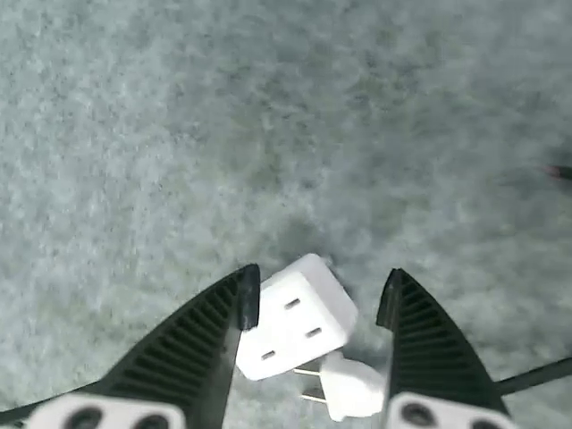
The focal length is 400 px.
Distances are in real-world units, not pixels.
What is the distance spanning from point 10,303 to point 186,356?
0.17 meters

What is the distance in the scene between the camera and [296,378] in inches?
6.72

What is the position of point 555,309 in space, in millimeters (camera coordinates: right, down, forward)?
(89, 32, 138)

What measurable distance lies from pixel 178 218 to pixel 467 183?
0.366 feet

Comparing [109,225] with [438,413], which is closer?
[438,413]

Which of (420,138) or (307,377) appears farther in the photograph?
(307,377)

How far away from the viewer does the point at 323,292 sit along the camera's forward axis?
0.14 meters

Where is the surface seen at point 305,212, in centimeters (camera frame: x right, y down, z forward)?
(0.4, -0.1, 15.2)

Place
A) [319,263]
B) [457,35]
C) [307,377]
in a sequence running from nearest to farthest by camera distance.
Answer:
[457,35] → [319,263] → [307,377]

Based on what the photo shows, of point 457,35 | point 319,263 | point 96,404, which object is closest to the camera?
point 96,404

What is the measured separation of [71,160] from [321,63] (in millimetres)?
114

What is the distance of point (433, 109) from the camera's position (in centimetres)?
13.3

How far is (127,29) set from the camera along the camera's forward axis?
0.504 ft

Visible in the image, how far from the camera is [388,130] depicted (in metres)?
0.14

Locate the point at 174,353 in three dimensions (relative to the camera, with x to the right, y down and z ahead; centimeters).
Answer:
(-2.7, 3.1, 9.0)

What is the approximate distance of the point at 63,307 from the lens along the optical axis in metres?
0.20

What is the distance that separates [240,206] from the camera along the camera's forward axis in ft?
0.52

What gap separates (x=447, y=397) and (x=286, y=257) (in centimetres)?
8.7

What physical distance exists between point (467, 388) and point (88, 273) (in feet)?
0.55

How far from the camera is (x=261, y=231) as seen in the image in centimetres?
15.9

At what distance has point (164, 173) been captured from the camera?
164 mm

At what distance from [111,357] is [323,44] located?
0.17 m

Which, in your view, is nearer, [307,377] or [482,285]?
[482,285]
